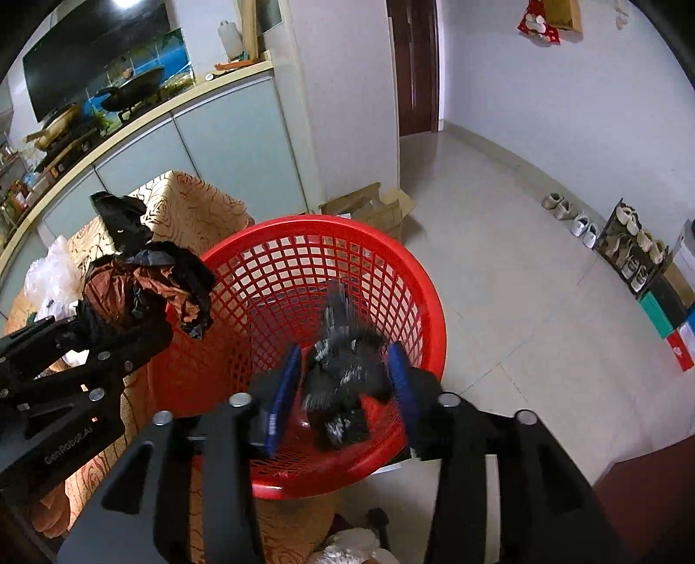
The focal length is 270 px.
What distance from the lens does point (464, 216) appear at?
46.44 inches

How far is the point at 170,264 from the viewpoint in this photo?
120 mm

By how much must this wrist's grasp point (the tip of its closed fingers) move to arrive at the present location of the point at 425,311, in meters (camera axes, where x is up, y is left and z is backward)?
(0.021, -0.047, -0.027)

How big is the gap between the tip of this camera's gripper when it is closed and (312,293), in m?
0.15

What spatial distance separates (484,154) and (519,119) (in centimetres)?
41.4

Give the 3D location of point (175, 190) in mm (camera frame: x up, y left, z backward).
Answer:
(149, 267, -341)

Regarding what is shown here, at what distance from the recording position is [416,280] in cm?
16.6

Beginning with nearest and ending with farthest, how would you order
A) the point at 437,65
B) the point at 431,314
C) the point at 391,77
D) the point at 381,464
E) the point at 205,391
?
the point at 381,464, the point at 431,314, the point at 205,391, the point at 391,77, the point at 437,65

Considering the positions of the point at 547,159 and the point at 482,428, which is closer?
the point at 482,428

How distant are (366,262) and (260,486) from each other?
180 millimetres

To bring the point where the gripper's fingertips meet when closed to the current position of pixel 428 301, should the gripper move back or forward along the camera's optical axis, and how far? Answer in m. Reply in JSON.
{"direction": "forward", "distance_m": 0.027}

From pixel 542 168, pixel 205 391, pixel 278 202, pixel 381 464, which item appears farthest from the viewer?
pixel 542 168

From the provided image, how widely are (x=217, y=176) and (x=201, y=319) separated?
974mm

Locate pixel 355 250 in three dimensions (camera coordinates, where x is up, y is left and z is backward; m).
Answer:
(0.029, -0.008, -0.224)

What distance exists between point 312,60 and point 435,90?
62.08 inches

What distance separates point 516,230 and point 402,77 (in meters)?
1.32

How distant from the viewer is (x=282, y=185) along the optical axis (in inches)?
42.11

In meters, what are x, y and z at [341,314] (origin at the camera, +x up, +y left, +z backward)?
(-0.016, 0.002, -0.147)

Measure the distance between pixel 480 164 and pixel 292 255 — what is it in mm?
1737

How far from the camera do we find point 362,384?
0.11m

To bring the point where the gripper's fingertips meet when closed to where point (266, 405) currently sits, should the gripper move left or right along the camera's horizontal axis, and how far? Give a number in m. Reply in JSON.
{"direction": "left", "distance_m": 0.026}

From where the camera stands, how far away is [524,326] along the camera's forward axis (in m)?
0.81

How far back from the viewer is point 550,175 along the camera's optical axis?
1.21 meters

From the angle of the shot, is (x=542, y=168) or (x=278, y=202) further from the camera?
(x=542, y=168)

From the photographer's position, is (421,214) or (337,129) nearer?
(337,129)

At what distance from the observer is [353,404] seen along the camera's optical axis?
11.0 centimetres

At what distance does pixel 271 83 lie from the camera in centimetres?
72.5
